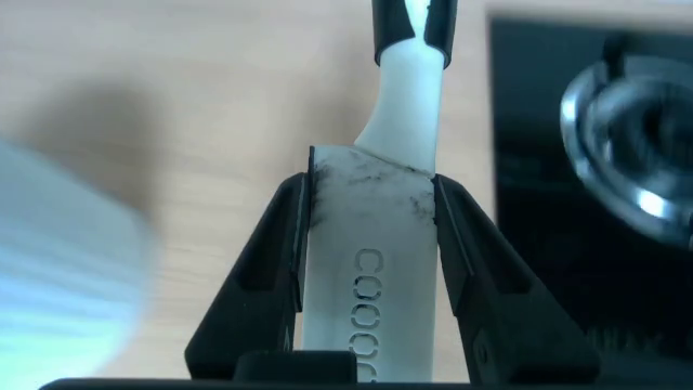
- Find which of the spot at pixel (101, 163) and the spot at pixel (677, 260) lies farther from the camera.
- The spot at pixel (101, 163)
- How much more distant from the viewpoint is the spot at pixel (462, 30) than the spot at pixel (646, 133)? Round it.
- 4 inches
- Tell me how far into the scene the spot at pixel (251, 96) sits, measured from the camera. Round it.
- 17 inches
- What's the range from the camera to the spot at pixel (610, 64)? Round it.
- 17 inches
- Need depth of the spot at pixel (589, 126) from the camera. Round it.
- 15 inches
